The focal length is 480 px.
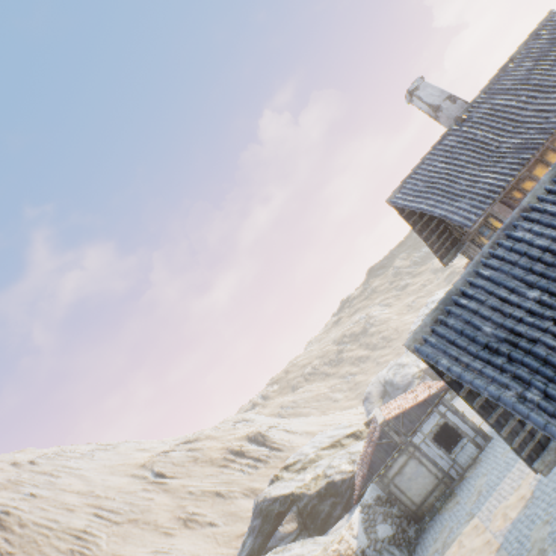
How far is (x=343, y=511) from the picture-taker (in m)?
37.4

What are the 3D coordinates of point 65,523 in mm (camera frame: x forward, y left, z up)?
(64640, 27621, -31122)

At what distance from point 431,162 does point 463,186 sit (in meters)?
2.11

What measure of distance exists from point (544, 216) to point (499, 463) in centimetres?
1931

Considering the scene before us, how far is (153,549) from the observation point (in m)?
56.5

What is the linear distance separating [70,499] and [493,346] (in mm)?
77803

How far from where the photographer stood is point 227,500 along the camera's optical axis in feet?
204

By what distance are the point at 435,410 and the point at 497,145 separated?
15.8 metres

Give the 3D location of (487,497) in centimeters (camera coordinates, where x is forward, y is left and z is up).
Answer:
(2180, -856, -891)

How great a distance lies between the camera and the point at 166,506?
6452 centimetres

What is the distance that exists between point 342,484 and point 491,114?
29.3 metres

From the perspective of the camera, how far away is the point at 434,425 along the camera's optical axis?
27.4 meters

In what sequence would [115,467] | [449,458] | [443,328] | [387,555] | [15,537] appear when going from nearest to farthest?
[443,328]
[387,555]
[449,458]
[15,537]
[115,467]

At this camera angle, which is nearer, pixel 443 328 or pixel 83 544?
pixel 443 328

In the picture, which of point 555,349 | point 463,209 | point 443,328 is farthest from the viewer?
point 463,209

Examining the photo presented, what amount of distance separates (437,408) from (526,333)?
73.4ft

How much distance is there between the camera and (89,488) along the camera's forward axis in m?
73.4

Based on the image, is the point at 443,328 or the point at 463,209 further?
the point at 463,209

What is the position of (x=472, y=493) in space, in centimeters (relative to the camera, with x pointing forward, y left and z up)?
(2378, -868, -954)

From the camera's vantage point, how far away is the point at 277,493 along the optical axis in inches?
1554

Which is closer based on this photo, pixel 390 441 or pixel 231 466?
pixel 390 441

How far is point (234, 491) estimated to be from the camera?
207 feet

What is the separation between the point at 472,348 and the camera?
275 inches
